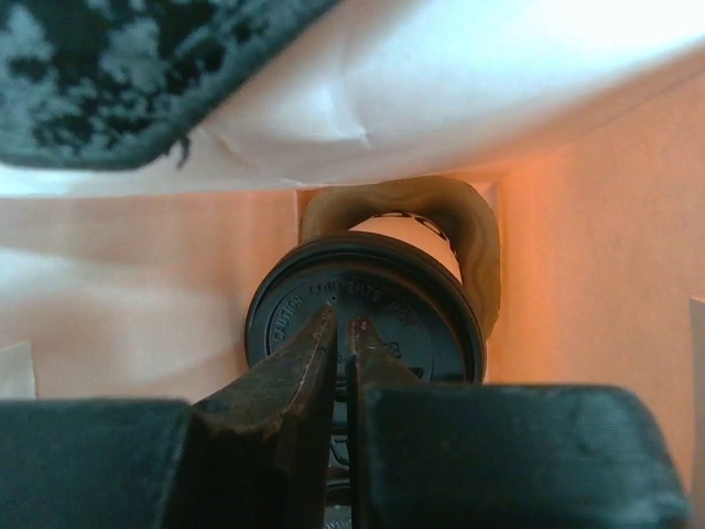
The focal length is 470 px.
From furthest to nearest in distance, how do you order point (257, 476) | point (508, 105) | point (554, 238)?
point (554, 238) → point (508, 105) → point (257, 476)

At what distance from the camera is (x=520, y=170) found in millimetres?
223

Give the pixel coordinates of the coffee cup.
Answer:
(366,309)

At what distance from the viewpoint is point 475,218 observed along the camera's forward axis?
0.723 feet

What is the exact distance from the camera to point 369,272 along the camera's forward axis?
0.160 meters

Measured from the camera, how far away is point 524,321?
0.240m

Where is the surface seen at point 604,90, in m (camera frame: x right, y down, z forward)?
(0.080, -0.055, 0.147)

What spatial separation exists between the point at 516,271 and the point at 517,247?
0.51 inches

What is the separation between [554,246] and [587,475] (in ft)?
0.662

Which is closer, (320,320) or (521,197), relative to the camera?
(320,320)

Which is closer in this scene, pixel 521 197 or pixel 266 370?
pixel 266 370

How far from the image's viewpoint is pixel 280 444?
0.063 meters

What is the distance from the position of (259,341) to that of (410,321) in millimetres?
53

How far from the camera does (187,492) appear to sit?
0.129 ft

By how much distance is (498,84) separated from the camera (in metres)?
0.143

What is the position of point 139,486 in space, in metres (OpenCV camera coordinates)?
(-0.014, 0.015, 0.032)

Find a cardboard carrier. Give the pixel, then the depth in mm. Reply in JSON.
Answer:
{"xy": [469, 244], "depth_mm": 220}

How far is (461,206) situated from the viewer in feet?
0.724
